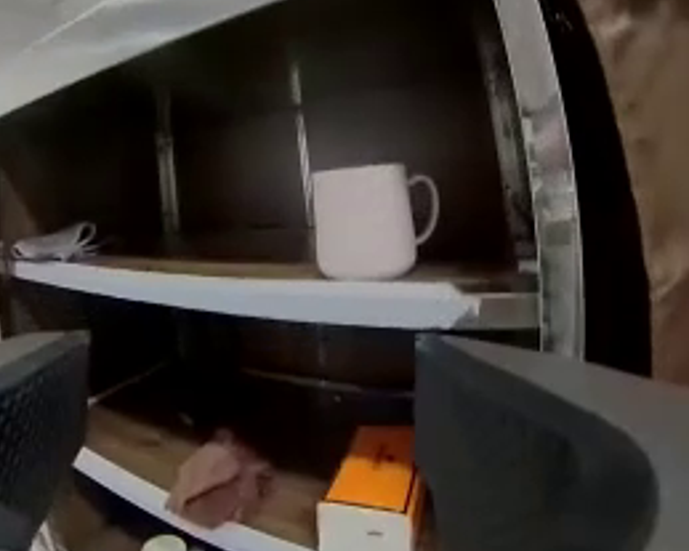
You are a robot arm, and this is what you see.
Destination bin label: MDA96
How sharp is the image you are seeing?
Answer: Rather soft and blurry
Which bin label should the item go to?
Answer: MDA96
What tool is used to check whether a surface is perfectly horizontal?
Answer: A spirit level
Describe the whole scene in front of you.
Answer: You are facing a dark shelving unit with pale front edges, and your gripper's two dark jaws are at the sides of the view. A white mug stands on the upper shelf, with a crumpled pale item at its left end. Below are a crumpled brownish-pink cloth and a box with an orange top and a white end.
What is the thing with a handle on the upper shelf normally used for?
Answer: It is normally used for drinking hot drinks such as coffee or tea.
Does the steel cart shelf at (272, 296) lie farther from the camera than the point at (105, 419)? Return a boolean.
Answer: false
